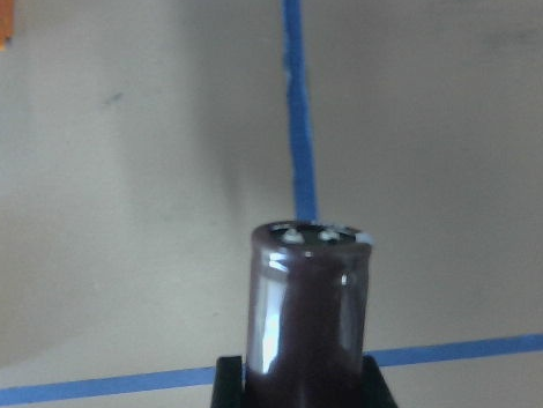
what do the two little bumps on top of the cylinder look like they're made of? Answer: shiny metal
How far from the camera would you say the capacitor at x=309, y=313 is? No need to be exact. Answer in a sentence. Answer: In this image, the depth of the capacitor at x=309, y=313 is roughly 125 mm.
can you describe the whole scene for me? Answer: a dark brown, glossy cylinder stands upright at the bottom of the view, between black gripper fingers. behind it is a plain greyish surface with blue lines meeting in a t shape. a bit of something orange peeks in at the top left corner.
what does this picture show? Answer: a dark, shiny cylinder with two metal terminals on top, held by a black gripper above a pale surface marked with blue lines.
